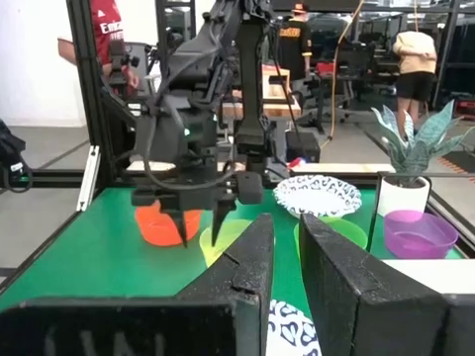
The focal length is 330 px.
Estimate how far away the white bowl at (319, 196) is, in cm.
63.3
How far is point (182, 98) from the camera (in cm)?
36.9
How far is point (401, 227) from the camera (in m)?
0.578
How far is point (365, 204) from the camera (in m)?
0.672
